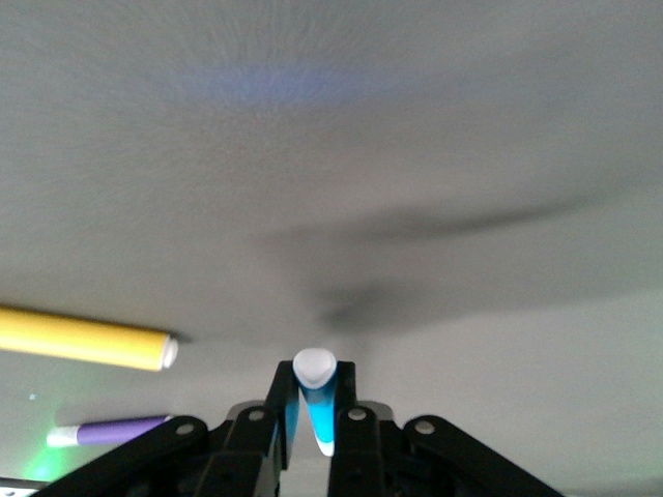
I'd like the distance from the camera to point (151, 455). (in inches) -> 3.9 in
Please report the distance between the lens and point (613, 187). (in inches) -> 4.2 in
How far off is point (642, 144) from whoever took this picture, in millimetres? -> 97 mm
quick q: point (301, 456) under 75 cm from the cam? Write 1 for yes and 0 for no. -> 1
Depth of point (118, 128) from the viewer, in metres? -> 0.096 m
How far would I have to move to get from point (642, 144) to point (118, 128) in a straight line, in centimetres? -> 12.7 cm
